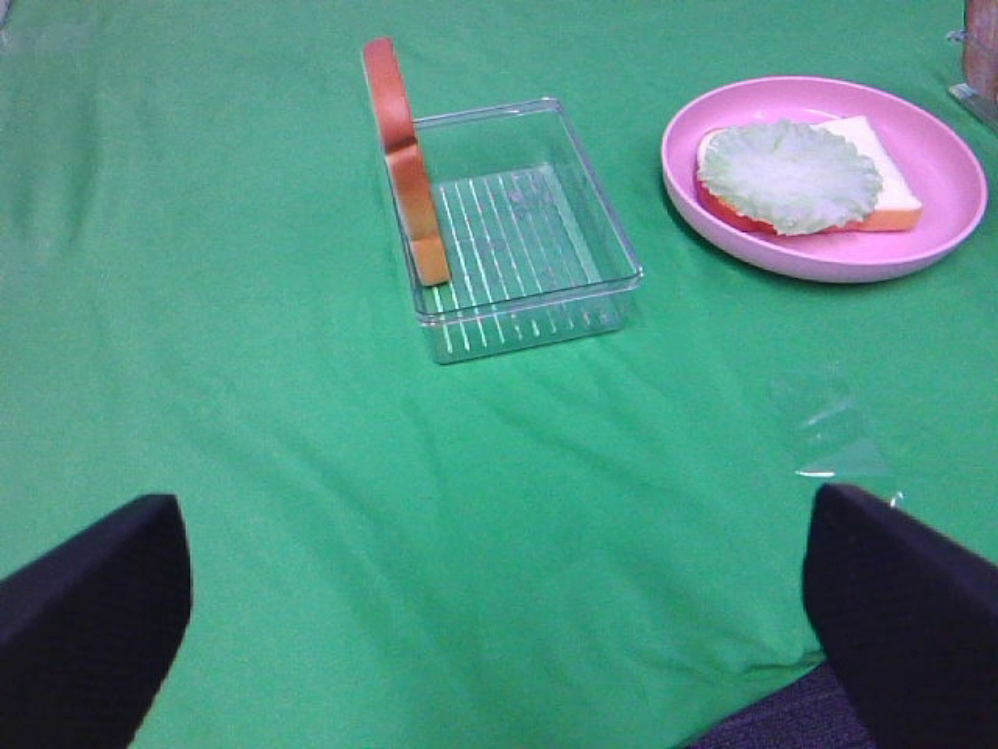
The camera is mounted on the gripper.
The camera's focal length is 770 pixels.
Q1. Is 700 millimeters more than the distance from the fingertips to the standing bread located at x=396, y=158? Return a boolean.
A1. true

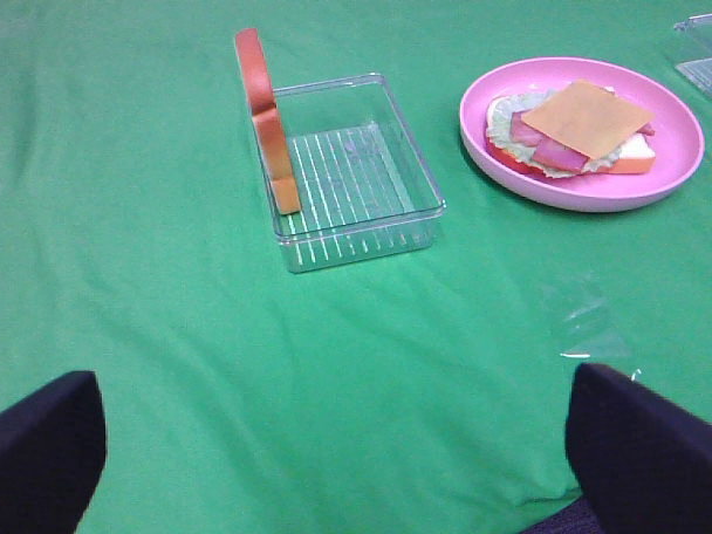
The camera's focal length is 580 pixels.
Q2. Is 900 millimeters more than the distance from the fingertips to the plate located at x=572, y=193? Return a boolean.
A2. true

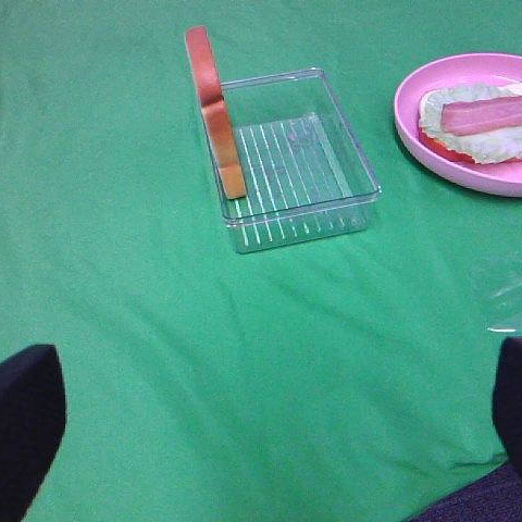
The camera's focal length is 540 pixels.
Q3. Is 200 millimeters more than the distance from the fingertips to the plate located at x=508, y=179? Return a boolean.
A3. false

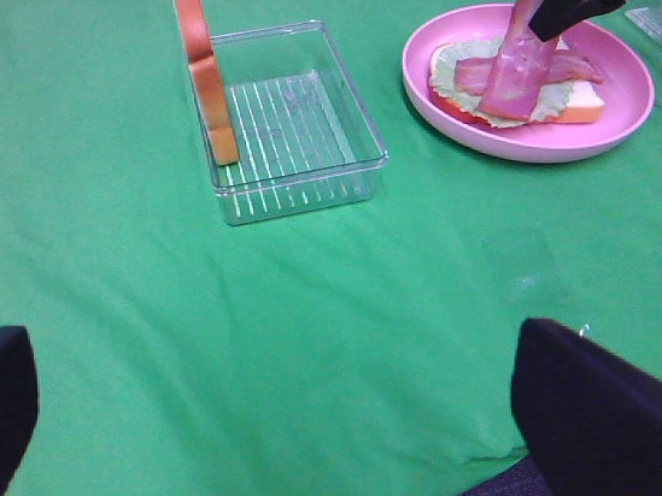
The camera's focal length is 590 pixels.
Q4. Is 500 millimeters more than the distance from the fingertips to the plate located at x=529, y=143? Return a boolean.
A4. true

